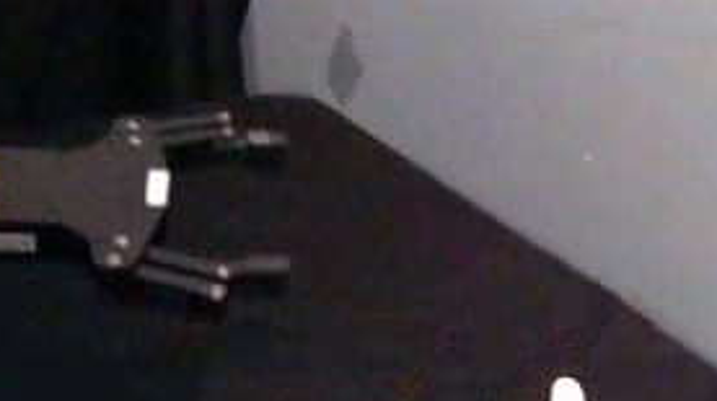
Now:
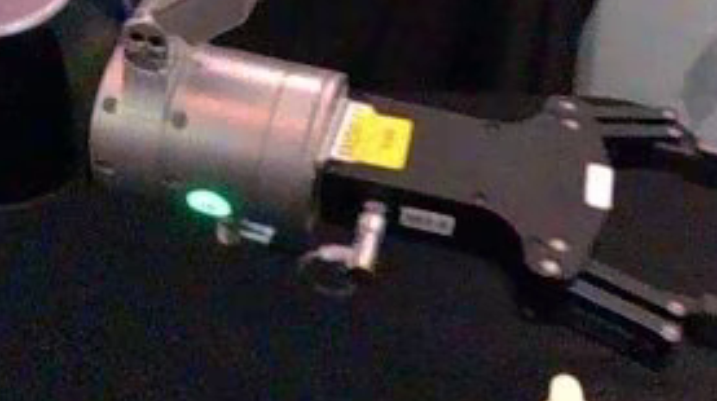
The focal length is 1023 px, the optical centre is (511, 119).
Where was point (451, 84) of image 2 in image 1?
[124, 103]
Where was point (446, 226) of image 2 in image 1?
[28, 243]
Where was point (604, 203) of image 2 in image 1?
[161, 200]
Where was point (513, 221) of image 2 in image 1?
[82, 229]
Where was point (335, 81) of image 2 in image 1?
out of view
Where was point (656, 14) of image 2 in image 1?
[297, 10]
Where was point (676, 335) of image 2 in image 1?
[222, 293]
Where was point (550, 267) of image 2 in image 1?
[114, 260]
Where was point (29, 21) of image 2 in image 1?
out of view
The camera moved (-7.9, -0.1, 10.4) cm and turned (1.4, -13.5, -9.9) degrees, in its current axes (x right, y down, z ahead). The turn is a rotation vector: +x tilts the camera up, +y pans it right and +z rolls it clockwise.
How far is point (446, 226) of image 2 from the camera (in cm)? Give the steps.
Match in image 1: (28, 243)
Lens distortion: small
Corrected for the turn = (28, 243) rotated by (-1.4, 13.5, 9.9) degrees = (281, 199)
Shift in x = 281 − 446 = -165 px
Pixels from centre = 281 − 511 = -230 px
Depth = (focal length × move right − pixels from centre × move ahead) ÷ shift = (1023 × (-7.9) − (-230) × 10.4) ÷ (-165) = (-8081.7 − (-2392)) ÷ (-165) = -5689.7 ÷ (-165) = 34.5 cm
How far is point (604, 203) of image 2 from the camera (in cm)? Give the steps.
Match in image 1: (161, 200)
Lens distortion: small
Corrected for the turn = (161, 200) rotated by (-1.4, 13.5, 9.9) degrees = (403, 182)
Shift in x = 403 − 604 = -201 px
Pixels from centre = 403 − 511 = -108 px
Depth = (focal length × move right − pixels from centre × move ahead) ÷ shift = (1023 × (-7.9) − (-108) × 10.4) ÷ (-201) = (-8081.7 − (-1123.2)) ÷ (-201) = -6958.5 ÷ (-201) = 34.6 cm
